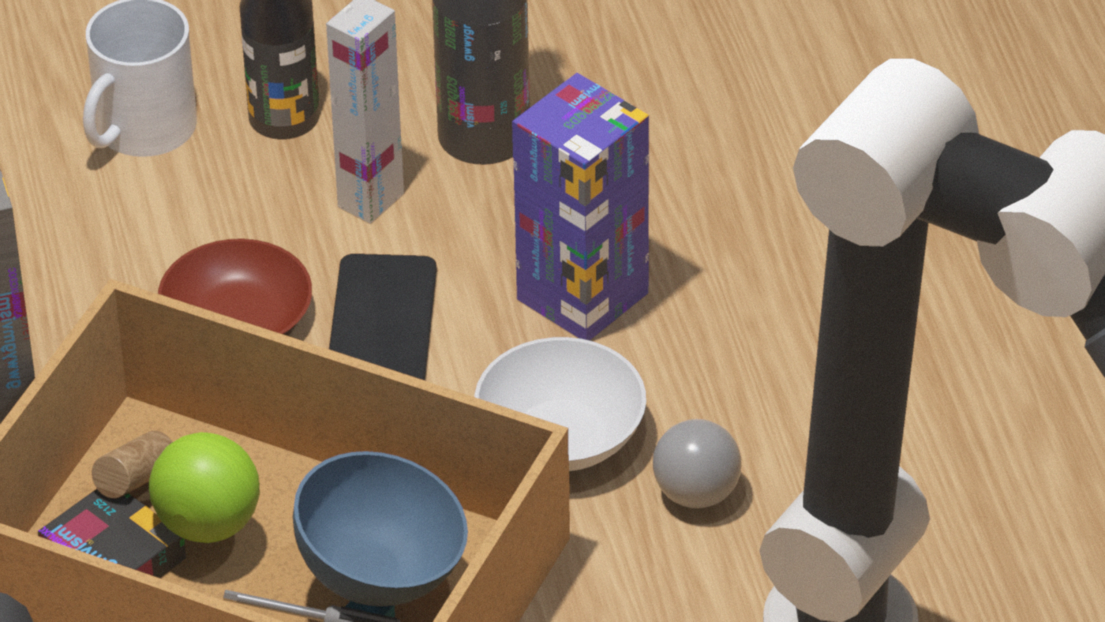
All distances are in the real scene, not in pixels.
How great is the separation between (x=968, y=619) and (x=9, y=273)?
0.744 metres

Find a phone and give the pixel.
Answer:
[385, 310]

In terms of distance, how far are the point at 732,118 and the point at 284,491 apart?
542 millimetres

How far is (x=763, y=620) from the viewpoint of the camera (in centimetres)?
325.1

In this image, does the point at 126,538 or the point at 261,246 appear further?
the point at 261,246

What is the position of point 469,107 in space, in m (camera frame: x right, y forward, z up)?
(-0.067, 3.594, 0.163)

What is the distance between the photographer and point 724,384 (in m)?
3.457

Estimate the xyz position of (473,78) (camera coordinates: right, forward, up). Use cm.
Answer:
(-6.3, 357.0, 18.5)

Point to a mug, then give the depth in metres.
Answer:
(140, 79), 3.588 metres

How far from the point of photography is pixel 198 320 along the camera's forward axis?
3.351 m

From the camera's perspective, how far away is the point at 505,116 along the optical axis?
3.605 metres

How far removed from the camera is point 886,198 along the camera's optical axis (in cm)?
286.5

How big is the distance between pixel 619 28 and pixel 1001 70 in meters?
0.322

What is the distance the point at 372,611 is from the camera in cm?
325.4

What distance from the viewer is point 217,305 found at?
3.520m

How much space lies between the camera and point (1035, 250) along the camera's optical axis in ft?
9.482

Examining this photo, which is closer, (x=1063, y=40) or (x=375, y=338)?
(x=375, y=338)

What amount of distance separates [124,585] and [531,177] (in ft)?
1.572

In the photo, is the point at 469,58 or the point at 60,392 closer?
the point at 60,392
